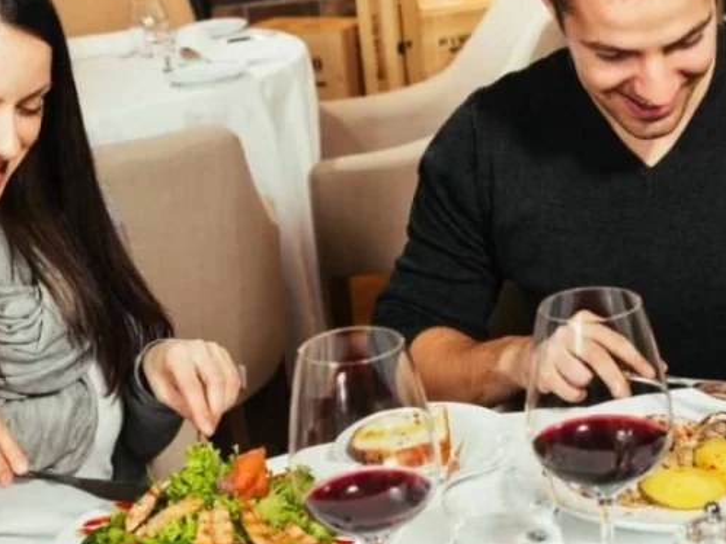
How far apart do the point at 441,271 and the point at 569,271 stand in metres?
0.16

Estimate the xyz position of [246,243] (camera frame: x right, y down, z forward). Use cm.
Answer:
(-20, -5, 298)

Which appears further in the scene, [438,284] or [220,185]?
[220,185]

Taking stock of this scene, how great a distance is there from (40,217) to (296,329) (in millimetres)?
1946

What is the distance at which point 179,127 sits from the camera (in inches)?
146

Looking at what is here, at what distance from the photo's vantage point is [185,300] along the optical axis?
2.95m

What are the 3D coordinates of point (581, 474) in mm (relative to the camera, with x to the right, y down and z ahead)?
(151, 140, 1176)

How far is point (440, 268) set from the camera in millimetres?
1943

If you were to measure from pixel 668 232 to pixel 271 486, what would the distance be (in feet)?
2.00

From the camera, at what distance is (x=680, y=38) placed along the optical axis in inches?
64.1

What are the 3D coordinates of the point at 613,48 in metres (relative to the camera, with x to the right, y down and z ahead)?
(0.24, -0.22, 1.65)

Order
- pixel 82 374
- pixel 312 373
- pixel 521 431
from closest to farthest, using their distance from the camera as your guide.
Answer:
pixel 312 373, pixel 521 431, pixel 82 374

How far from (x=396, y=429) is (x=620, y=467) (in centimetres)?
16

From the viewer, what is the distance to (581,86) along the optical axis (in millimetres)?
1879

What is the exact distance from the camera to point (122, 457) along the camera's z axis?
1.90 metres

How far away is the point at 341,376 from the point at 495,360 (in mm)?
591

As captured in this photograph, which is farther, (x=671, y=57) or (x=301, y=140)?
(x=301, y=140)

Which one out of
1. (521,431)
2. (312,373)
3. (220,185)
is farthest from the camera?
(220,185)

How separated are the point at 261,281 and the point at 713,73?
4.58ft

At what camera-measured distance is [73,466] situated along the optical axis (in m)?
1.79

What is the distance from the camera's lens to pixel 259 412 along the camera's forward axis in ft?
12.7

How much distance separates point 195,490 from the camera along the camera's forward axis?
1.40 meters

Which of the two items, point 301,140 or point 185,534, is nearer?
point 185,534
